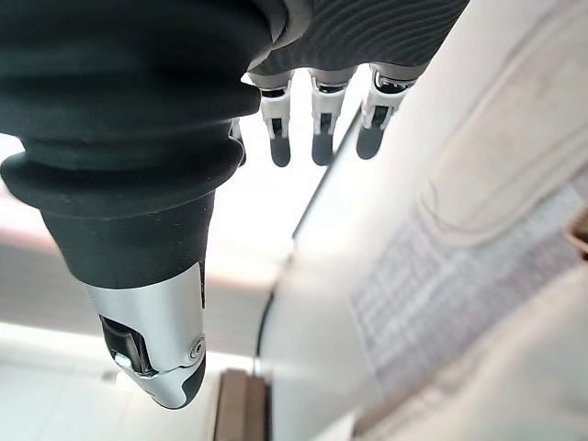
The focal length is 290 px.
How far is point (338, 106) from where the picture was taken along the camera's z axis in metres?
0.147

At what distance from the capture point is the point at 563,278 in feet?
1.442

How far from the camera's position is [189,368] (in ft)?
0.257

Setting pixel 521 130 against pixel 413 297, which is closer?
pixel 521 130

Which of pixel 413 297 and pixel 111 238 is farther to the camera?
pixel 413 297

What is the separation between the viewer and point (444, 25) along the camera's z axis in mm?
88

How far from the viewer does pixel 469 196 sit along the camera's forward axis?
0.924 m

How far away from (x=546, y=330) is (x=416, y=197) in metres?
0.836

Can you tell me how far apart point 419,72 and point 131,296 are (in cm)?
12.7

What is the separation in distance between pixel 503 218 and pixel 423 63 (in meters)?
0.886

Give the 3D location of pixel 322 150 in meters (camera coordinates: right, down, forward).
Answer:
(0.022, -0.049, 0.165)

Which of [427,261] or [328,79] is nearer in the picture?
[328,79]

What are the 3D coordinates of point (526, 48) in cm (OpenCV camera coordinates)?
(73.5, -56.7, 86.3)

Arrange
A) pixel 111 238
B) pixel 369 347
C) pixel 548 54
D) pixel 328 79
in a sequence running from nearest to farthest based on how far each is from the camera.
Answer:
pixel 111 238, pixel 328 79, pixel 548 54, pixel 369 347

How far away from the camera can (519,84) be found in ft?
2.810

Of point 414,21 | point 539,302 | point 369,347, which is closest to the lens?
point 414,21

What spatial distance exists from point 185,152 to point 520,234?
935mm

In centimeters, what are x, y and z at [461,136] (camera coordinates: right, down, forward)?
(62.7, -34.8, 102.0)

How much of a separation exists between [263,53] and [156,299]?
0.061 m

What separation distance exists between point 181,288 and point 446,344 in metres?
0.994

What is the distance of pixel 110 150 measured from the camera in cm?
4.5

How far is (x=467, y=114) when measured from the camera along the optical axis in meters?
1.023

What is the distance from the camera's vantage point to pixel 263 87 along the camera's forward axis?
0.111 metres
